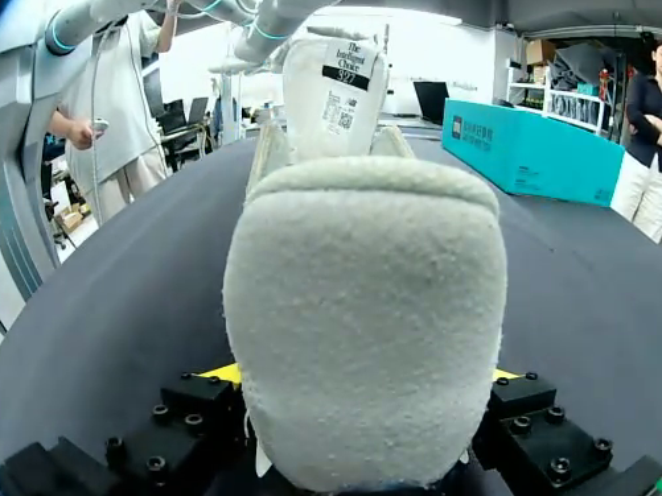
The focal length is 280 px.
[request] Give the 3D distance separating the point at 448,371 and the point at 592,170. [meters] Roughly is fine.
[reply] 0.6
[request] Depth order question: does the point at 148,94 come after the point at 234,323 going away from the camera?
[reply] Yes.
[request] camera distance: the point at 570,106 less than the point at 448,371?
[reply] No.
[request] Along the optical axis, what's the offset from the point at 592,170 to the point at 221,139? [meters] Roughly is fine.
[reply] 1.8
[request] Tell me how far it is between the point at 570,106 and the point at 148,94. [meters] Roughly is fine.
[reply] 4.7
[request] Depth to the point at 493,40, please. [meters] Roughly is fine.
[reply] 3.1
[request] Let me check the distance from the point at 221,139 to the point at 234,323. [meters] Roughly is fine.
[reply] 2.4
